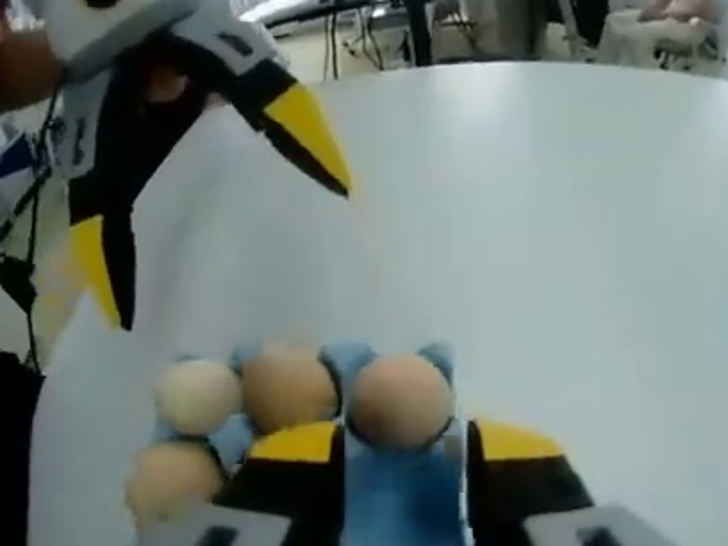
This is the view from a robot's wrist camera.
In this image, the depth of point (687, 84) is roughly 13.1 inches.
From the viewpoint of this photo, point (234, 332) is 8.9 inches away.
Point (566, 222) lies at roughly 8.9 inches from the camera.
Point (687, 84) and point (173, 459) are 26.3 inches apart.
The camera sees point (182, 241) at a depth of 11.9 inches.
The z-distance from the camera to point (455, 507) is 4.5 inches.
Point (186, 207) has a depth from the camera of 13.3 inches.
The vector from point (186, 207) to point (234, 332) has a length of 6.9 inches.
